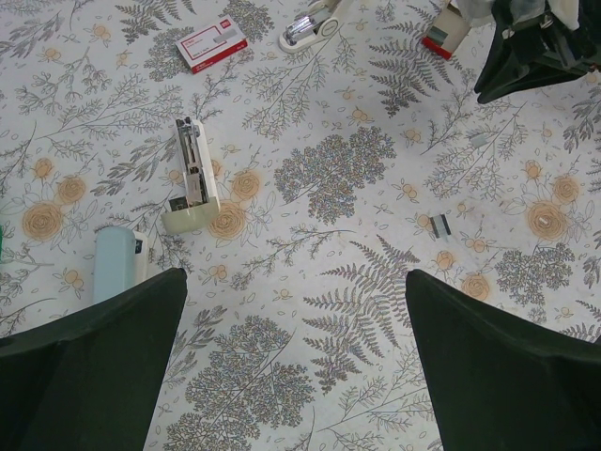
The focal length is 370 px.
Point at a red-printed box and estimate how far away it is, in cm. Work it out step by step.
Location: (222, 38)
Endpoints: (184, 58), (239, 28)
Size in pixels = √((239 - 184)² + (58 - 28)²) = 63 px
True size ≈ 6.7 cm
Distance = focal length × true size / size in pixels = 370 × 6.7 / 63 = 39.3 cm
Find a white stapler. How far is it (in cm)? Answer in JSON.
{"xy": [314, 25], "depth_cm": 39.3}
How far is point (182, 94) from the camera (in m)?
0.39
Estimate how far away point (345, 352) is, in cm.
34.1
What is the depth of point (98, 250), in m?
0.32
